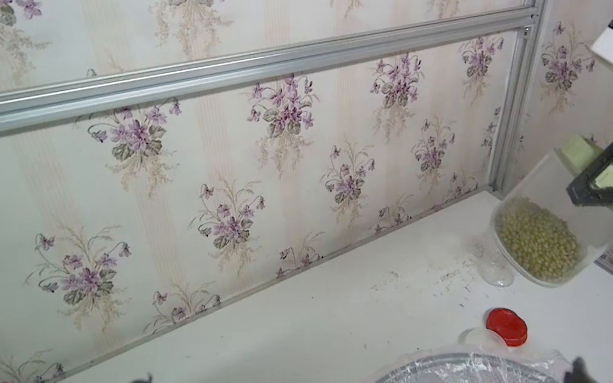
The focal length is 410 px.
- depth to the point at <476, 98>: 34 inches
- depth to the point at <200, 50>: 22 inches
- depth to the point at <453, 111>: 33 inches
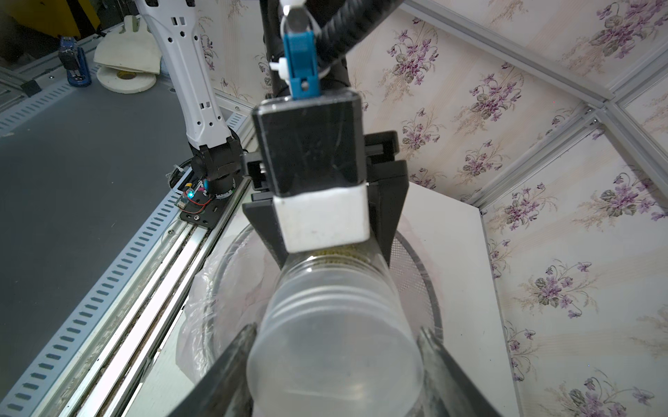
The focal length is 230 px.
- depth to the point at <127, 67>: 24 inches
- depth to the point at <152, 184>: 20 inches
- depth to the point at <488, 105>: 24 inches
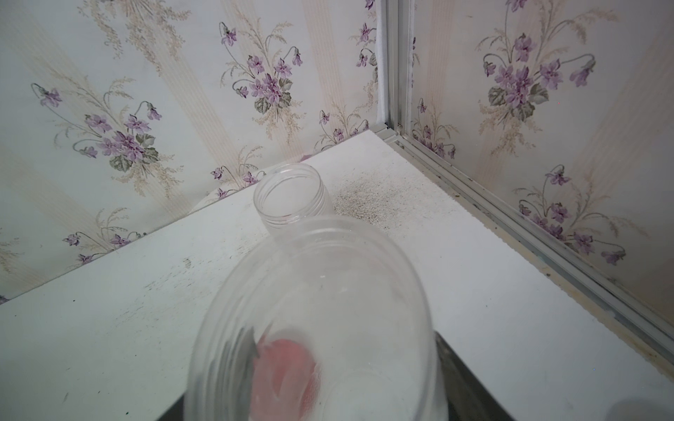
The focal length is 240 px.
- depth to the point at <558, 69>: 10 inches
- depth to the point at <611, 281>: 11 inches
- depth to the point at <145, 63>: 12 inches
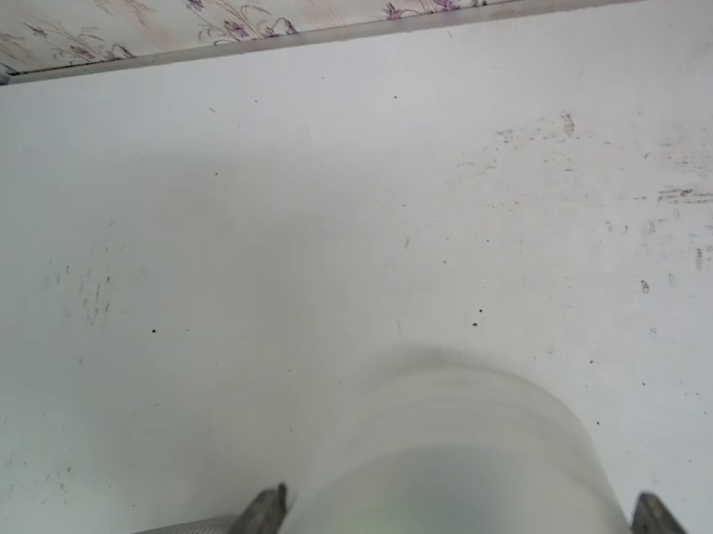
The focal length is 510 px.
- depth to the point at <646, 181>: 13 inches
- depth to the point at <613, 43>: 14 inches
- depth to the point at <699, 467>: 11 inches
